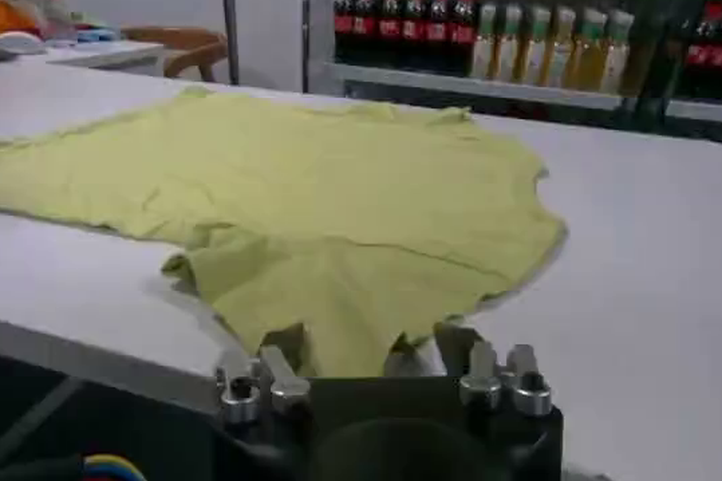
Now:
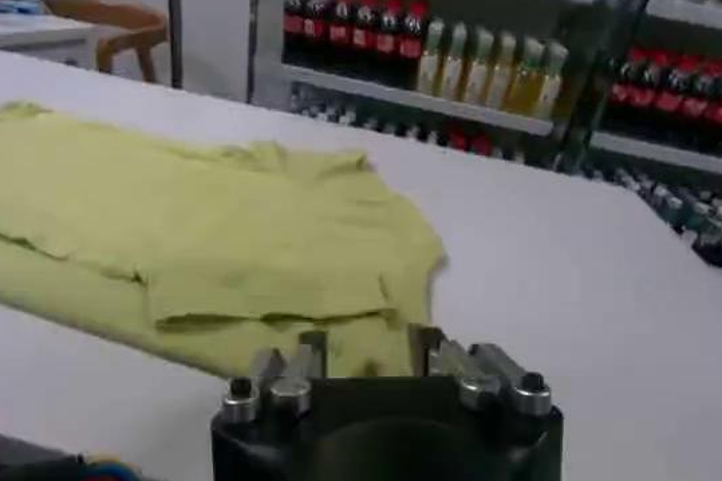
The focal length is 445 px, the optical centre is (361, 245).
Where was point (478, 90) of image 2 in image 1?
[538, 69]
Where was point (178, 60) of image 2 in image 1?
[235, 70]
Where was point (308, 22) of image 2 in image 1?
[358, 19]
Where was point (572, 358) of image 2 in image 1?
[677, 298]
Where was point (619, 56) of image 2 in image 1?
[694, 16]
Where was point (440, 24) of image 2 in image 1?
[491, 7]
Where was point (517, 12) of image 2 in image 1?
out of view
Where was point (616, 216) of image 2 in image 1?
[708, 169]
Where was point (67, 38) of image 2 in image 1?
[140, 58]
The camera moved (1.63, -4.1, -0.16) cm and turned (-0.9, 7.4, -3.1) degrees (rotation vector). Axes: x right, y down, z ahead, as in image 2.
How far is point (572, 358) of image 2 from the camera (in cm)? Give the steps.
Same point in image 1: (677, 298)
Lens distortion: small
Corrected for the turn = (677, 298) rotated by (0.9, -7.4, 3.1) degrees = (594, 301)
Disparity in y = 301 − 358 = -57 px
Pixels from centre = 301 − 245 = 56 px
Depth = (focal length × move down − pixels from centre × move ahead) ÷ disparity = (445 × (-4.1) − 56 × (-0.16)) ÷ (-57) = (-1824.5 − (-8.96)) ÷ (-57) = -1815.54 ÷ (-57) = 31.9 cm
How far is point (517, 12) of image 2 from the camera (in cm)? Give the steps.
Same point in image 1: out of view, so can't triangulate
Depth by eye ≈ 151.9 cm
